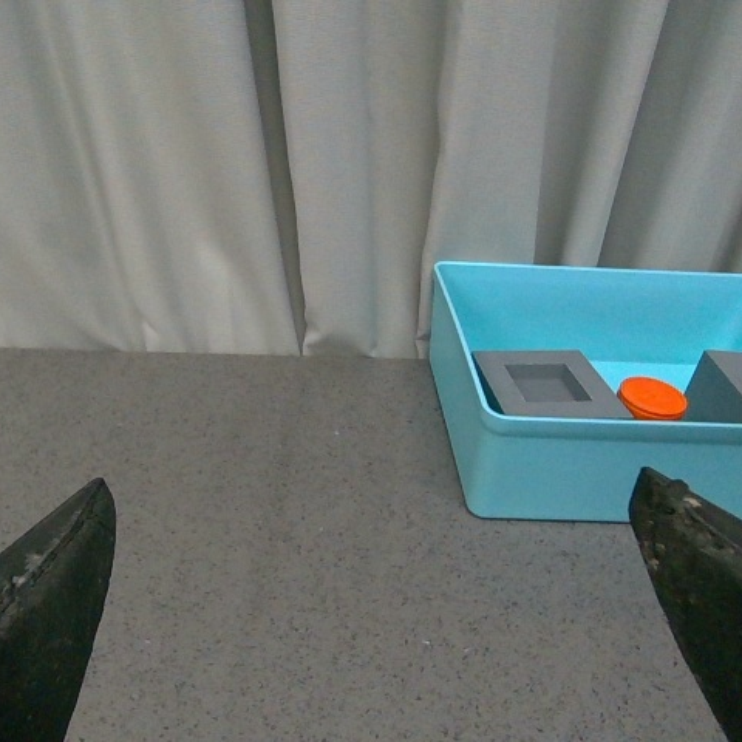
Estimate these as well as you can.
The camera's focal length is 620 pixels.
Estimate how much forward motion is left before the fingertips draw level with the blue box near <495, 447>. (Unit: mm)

approx. 251 mm

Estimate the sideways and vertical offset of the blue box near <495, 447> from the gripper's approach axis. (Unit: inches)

right 4.6 in / down 6.8 in

